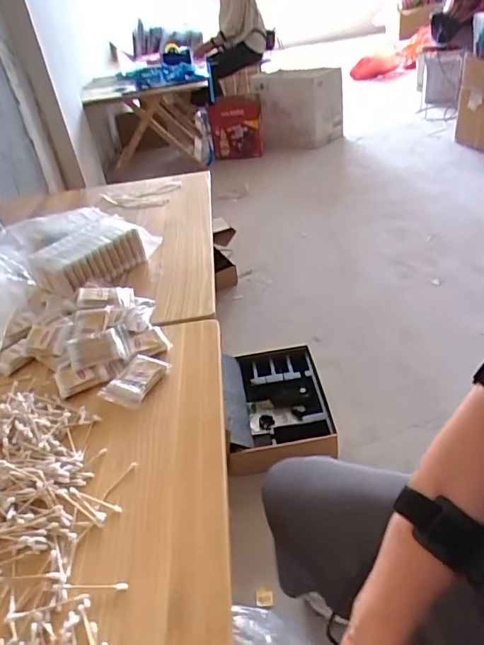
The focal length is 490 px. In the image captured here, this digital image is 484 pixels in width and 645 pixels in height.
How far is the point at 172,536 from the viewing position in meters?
0.521

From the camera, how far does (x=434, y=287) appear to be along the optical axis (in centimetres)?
170.2

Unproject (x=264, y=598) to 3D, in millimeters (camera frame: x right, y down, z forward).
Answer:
(44, 550, 979)

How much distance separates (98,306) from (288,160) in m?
2.138

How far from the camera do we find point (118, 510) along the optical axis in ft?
1.826

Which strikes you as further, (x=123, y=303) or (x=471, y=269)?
(x=471, y=269)

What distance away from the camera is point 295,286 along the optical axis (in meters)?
1.881

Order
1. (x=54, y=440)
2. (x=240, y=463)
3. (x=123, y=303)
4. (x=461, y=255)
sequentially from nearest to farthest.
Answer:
(x=54, y=440), (x=123, y=303), (x=240, y=463), (x=461, y=255)

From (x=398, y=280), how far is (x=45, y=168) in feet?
6.220

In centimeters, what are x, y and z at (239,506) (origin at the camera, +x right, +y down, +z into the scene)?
(-0.6, 42.6, 113.7)

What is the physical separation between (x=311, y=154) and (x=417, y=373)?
168.7 cm

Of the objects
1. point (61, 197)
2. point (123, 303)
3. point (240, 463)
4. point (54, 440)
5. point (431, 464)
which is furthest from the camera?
point (61, 197)

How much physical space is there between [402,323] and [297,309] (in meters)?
0.358

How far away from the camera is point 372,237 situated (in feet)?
6.503

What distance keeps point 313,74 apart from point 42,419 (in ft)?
7.976

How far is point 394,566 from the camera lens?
35.0 cm

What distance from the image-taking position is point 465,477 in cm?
34.5

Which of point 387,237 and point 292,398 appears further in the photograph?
point 387,237

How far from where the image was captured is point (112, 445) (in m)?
0.636

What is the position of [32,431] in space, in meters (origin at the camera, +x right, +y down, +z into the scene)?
(-0.274, 0.143, 0.643)

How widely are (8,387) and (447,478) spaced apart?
0.659 m

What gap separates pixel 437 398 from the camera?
4.529 ft

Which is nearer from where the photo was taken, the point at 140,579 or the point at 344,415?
the point at 140,579
